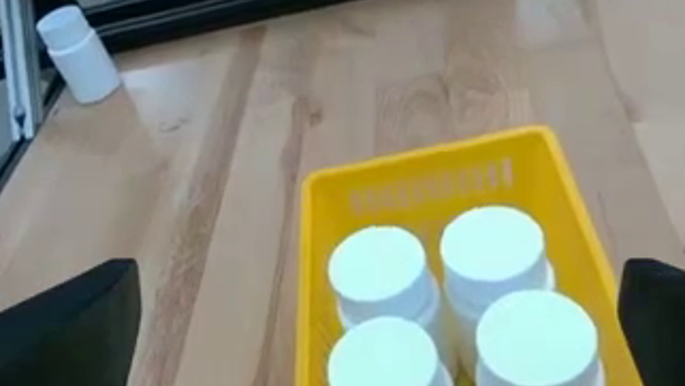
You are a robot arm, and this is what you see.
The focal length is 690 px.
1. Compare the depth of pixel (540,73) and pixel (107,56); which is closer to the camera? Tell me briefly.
Should be pixel (540,73).
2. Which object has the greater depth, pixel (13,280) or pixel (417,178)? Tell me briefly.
It's pixel (13,280).
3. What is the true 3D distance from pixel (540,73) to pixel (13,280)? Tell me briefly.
About 13.6 in apart.
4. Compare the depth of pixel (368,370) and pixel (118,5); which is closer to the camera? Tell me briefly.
That would be pixel (368,370).
